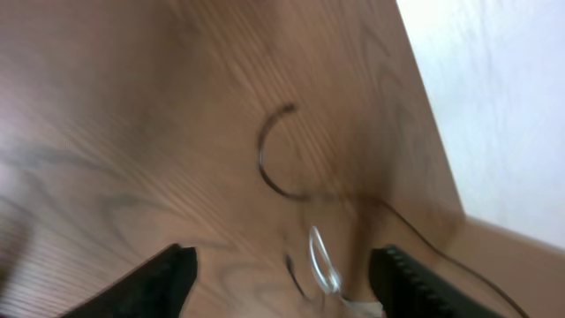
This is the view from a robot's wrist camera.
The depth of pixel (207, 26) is 13.7 in.
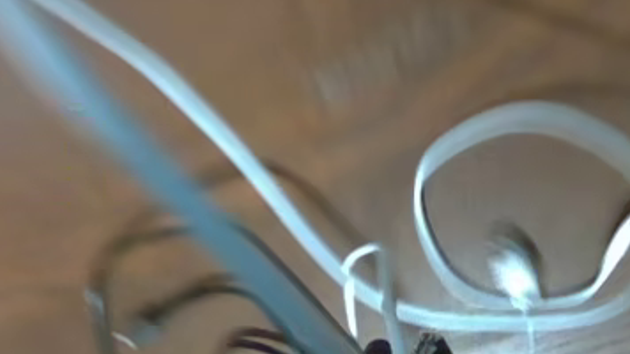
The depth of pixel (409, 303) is 10.7 in.
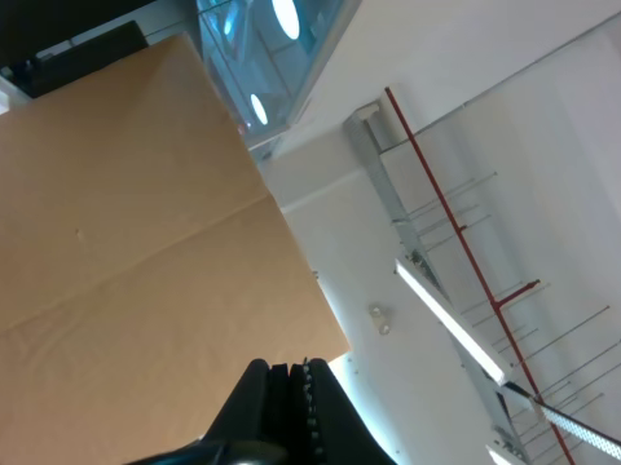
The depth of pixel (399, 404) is 142.0 in.
